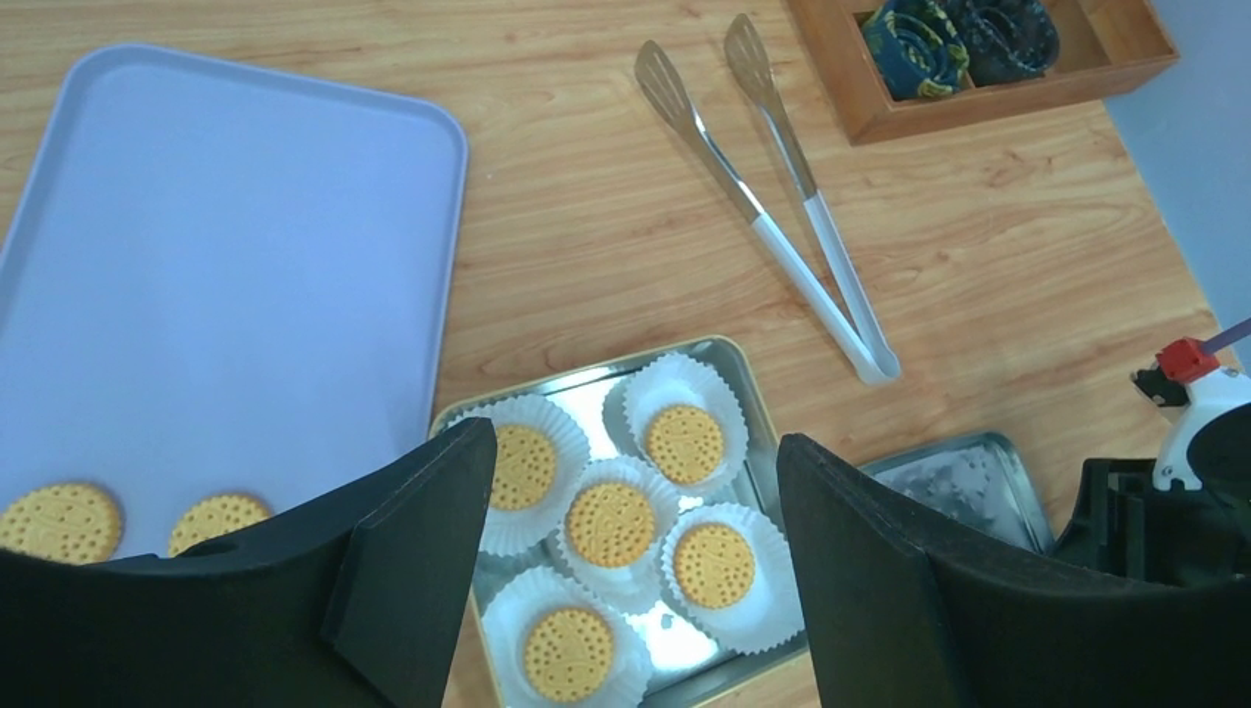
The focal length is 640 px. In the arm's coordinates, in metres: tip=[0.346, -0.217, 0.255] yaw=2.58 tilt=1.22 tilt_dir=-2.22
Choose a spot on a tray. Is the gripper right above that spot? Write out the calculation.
Tray: pixel (232, 242)
Spot straight below the gripper: (538, 520)
Offset right in the image: about -0.186 m
Offset up in the image: about 0.146 m
Image right, in the arm's axes = (cos(yaw), sin(yaw)) = (cos(2.58), sin(2.58)) = (-0.846, 0.533)
Image up, in the arm's axes = (-sin(yaw), cos(yaw)) = (-0.533, -0.846)
Move = offset right * image right + offset up * image up = -0.186 * (-0.846, 0.533) + 0.146 * (-0.533, -0.846) = (0.080, -0.223) m
New position = tip + move = (0.346, -0.217) + (0.080, -0.223) = (0.426, -0.440) m
Length of the move = sqrt(0.080^2 + (-0.223)^2) = 0.237 m
Lined up (within 0.02 m)? 0.237 >= 0.02, so no
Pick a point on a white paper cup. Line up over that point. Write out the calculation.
White paper cup: pixel (757, 623)
Spot straight below the gripper: (538, 520)
Offset right in the image: about 0.133 m
Offset up in the image: about -0.052 m
Image right, in the arm's axes = (cos(yaw), sin(yaw)) = (cos(2.58), sin(2.58)) = (-0.846, 0.533)
Image up, in the arm's axes = (-sin(yaw), cos(yaw)) = (-0.533, -0.846)
Move = offset right * image right + offset up * image up = 0.133 * (-0.846, 0.533) + (-0.052) * (-0.533, -0.846) = (-0.085, 0.115) m
New position = tip + move = (0.346, -0.217) + (-0.085, 0.115) = (0.261, -0.102) m
Length of the move = sqrt((-0.085)^2 + 0.115^2) = 0.143 m
Lined up to begin with (within 0.02 m)? 0.143 >= 0.02, so no
